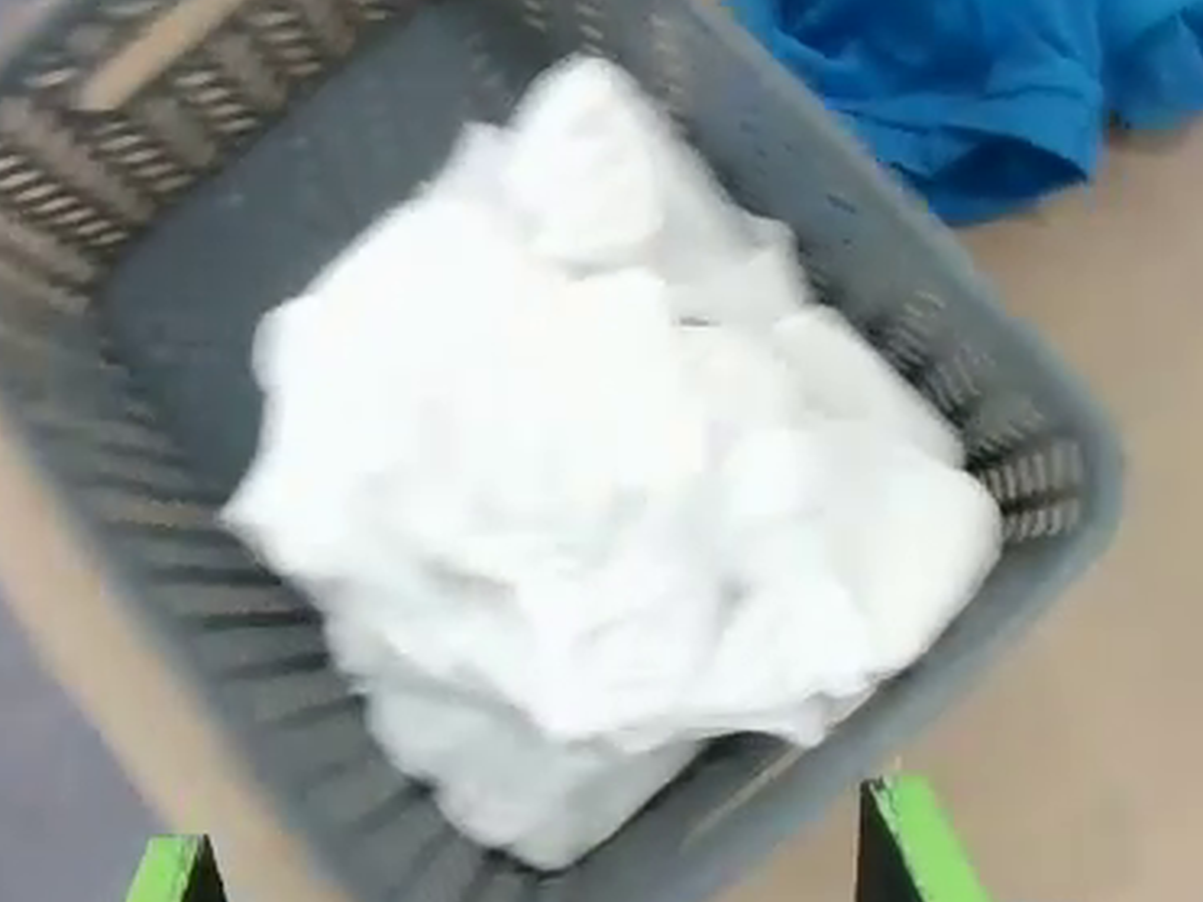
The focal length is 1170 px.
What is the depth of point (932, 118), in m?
0.375
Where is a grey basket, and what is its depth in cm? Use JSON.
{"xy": [160, 163], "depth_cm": 39.5}
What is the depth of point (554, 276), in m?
0.255
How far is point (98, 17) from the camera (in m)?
0.318
